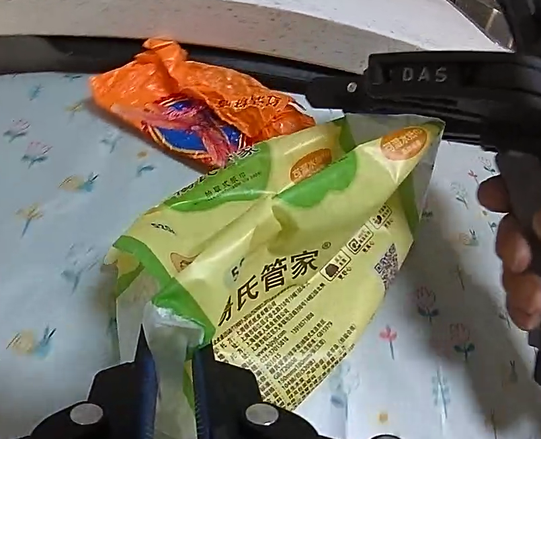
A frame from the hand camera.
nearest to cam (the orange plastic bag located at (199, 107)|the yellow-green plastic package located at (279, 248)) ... the yellow-green plastic package
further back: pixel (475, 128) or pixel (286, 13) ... pixel (286, 13)
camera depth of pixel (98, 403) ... 7.6 centimeters
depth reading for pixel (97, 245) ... 19.1 centimeters
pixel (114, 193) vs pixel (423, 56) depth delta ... 6.3 centimeters
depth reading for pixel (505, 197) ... 17.0 centimeters
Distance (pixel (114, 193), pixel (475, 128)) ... 18.6 centimeters
